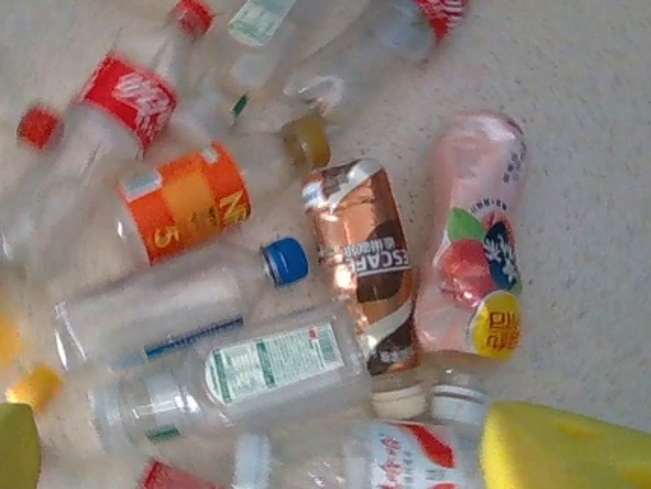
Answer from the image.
### Going by the photo, to move the white-labelled bottle @ (x=399, y=477) to where the blue-capped bottle @ (x=172, y=302) is, would you go right or left?
left

### To reach the pink bottle @ (x=475, y=249), does the brown coffee bottle @ (x=361, y=257) need to go left or right, judging by the image?
right

### To land on the white-labelled bottle @ (x=399, y=477), should the blue-capped bottle @ (x=172, y=302) move up or down on screen?
down

### The brown coffee bottle @ (x=361, y=257) stays where it is. Does the white-labelled bottle @ (x=399, y=477) need to move up or down in the image to get there?
up

### In the image, does the white-labelled bottle @ (x=399, y=477) appear up or down from the pink bottle @ (x=475, y=249)?
down

